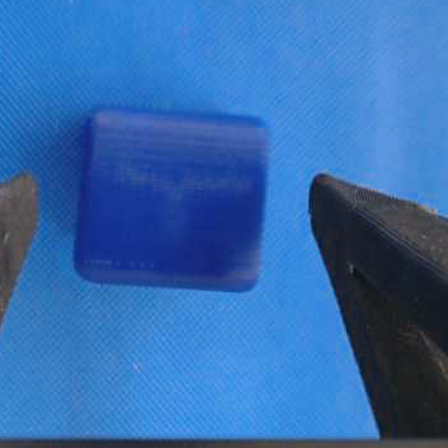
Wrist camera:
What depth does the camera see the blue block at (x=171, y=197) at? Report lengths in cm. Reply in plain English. Looking through the camera, the blue block at (x=171, y=197) is about 17.5 centimetres away.
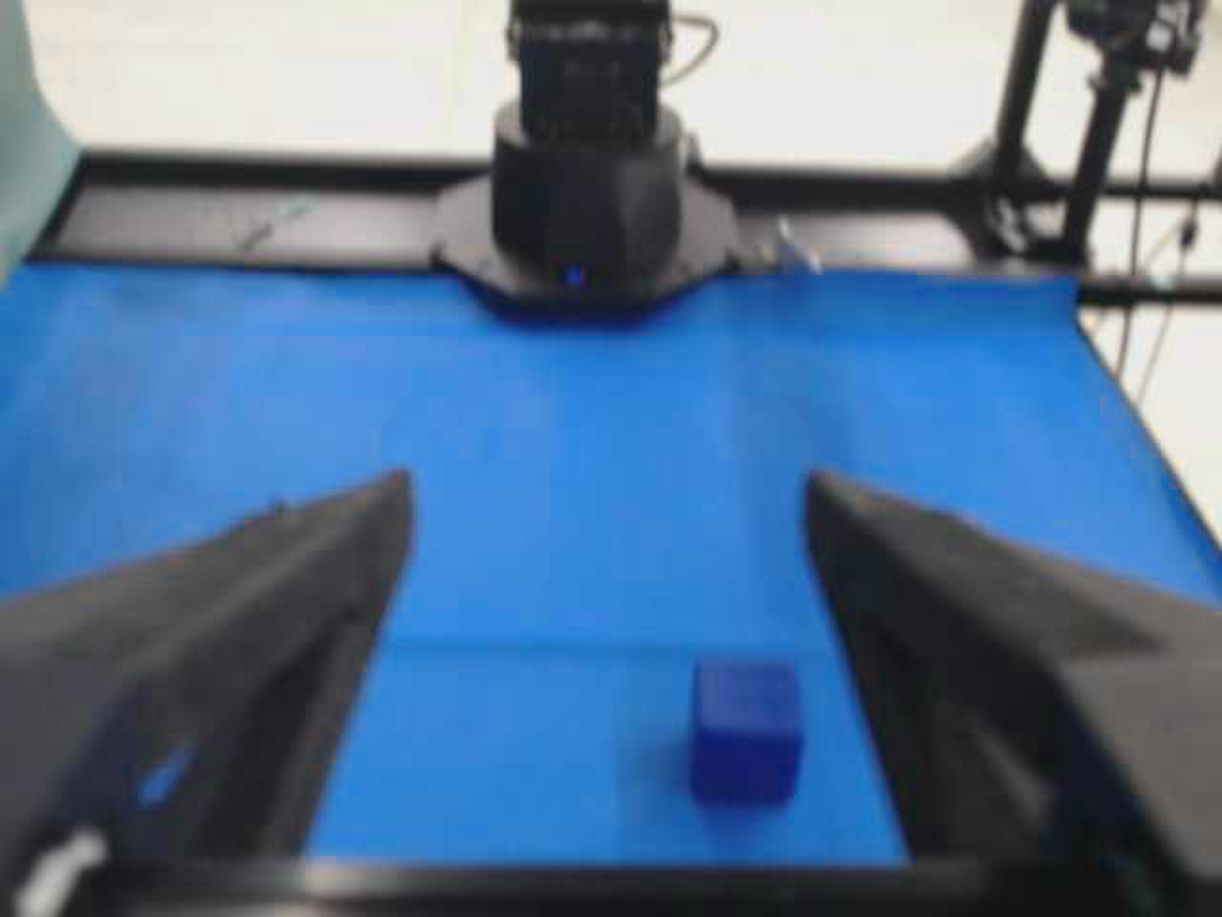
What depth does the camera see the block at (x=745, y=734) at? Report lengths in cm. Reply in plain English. Looking through the camera, the block at (x=745, y=734) is about 44.1 centimetres away.
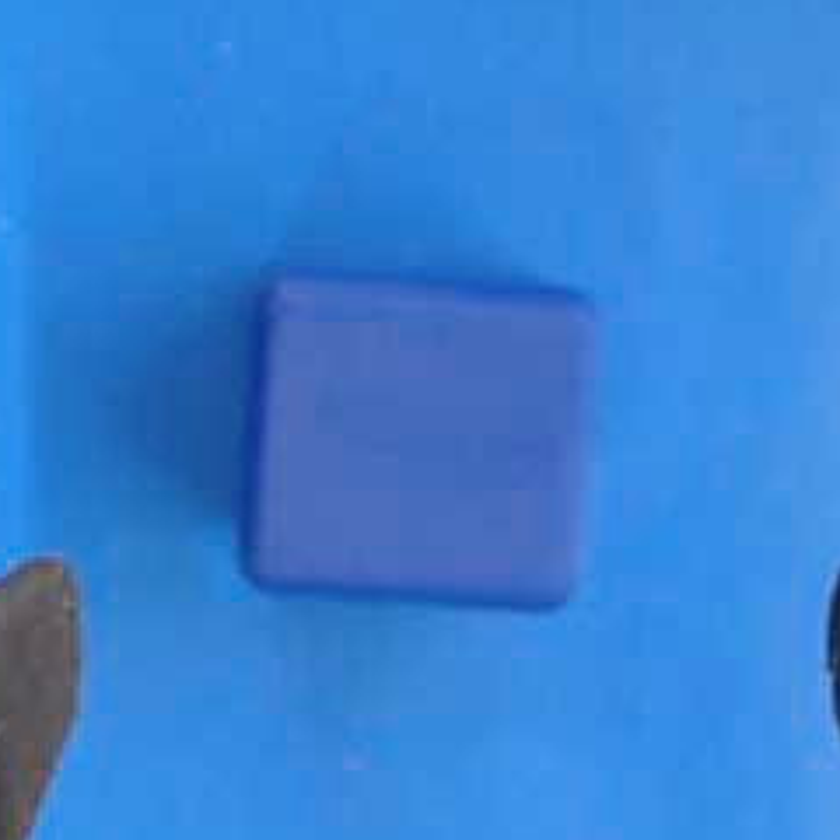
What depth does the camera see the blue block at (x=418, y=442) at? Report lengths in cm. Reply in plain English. Looking through the camera, the blue block at (x=418, y=442) is about 26.3 centimetres away.
